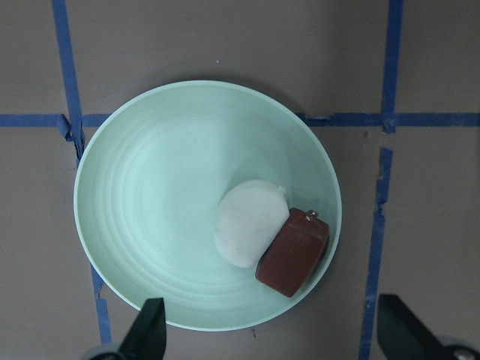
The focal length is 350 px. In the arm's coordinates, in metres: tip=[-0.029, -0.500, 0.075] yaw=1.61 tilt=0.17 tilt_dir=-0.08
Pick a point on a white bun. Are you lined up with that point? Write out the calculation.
White bun: pixel (247, 221)
Where the gripper would land: (262, 223)
Error right in the picture ~ -0.011 m
Error up in the picture ~ 0.000 m
Picture right, in the arm's axes = (cos(yaw), sin(yaw)) = (cos(1.61), sin(1.61)) = (-0.039, 0.999)
Picture up, in the arm's axes = (-sin(yaw), cos(yaw)) = (-0.999, -0.039)
Move = error right * picture right + error up * picture up = -0.011 * (-0.039, 0.999) + 0.000 * (-0.999, -0.039) = (0.000, -0.011) m
New position = tip + move = (-0.029, -0.500) + (0.000, -0.011) = (-0.029, -0.511) m
Distance to move = sqrt(0.000**2 + (-0.011)**2) = 0.011 m
Lined up (within 0.02 m)? 0.011 < 0.02, so yes
